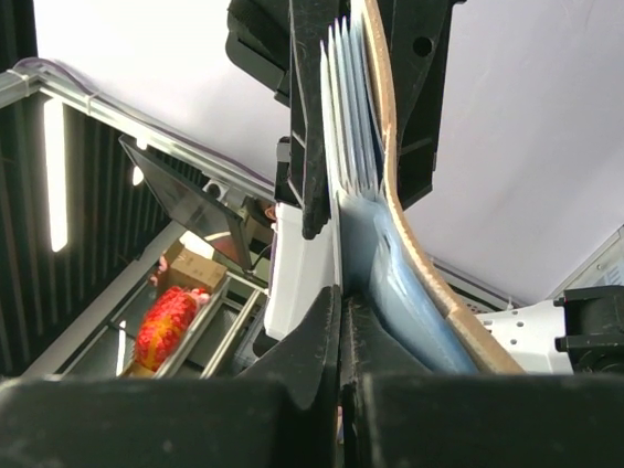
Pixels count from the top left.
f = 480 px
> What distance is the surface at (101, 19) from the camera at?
0.72 m
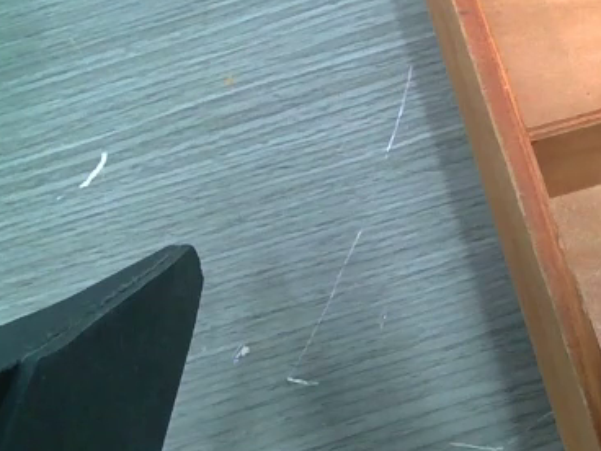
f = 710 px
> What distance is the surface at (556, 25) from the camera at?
0.19 m
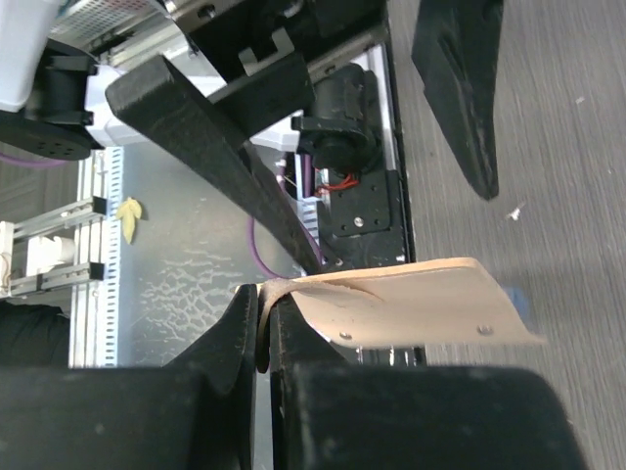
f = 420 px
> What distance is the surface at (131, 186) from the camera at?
0.69 m
